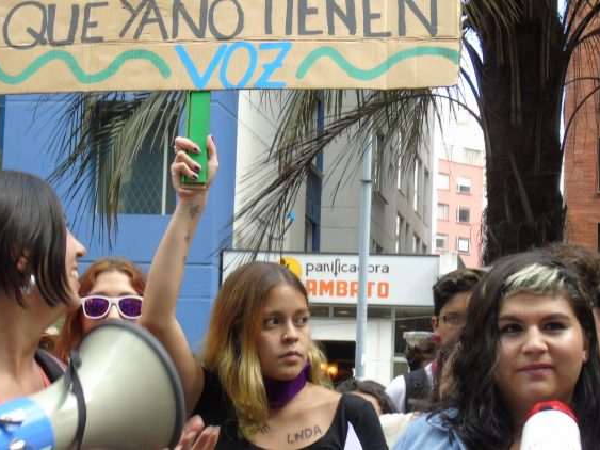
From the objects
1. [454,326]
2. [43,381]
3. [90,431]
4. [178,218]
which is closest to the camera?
[90,431]

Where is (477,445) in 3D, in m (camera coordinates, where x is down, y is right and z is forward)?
(0.51, 0.42, 2.85)

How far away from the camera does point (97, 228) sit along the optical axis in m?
16.7

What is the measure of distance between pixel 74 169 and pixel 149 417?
5461 millimetres

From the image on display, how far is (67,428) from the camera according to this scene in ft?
7.11

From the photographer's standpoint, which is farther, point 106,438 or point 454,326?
point 454,326

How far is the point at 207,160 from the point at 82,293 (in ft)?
3.55

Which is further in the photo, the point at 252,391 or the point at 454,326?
the point at 454,326

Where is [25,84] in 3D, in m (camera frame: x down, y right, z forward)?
(-0.47, -0.92, 4.05)

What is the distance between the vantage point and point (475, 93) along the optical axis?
675 centimetres

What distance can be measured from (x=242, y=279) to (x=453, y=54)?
0.99 meters

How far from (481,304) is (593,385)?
0.33 metres

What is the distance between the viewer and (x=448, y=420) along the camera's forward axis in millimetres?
2924

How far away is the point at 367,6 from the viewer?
12.9 ft

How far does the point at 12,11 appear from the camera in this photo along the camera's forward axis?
13.4 feet

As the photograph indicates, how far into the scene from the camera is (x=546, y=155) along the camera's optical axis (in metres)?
6.45

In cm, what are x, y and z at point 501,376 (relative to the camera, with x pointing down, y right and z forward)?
(36, 47, 286)

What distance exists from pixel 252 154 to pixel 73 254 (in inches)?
746

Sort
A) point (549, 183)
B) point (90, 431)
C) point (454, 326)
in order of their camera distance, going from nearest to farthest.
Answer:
1. point (90, 431)
2. point (454, 326)
3. point (549, 183)

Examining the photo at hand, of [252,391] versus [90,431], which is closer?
[90,431]

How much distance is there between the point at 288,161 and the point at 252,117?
14.4 meters

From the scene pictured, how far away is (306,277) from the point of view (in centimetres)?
2350

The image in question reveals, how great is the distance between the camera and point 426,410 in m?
3.14
